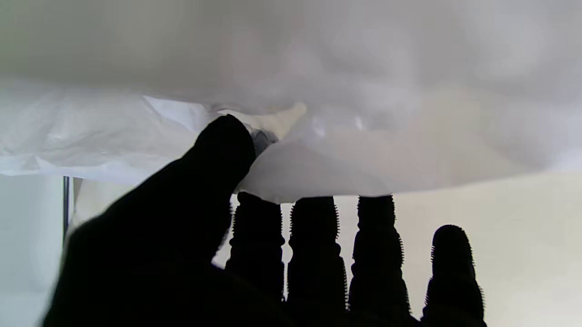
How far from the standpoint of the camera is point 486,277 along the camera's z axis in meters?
0.273

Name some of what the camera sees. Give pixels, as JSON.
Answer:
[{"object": "bag", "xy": [318, 150]}]

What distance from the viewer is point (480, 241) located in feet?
0.908
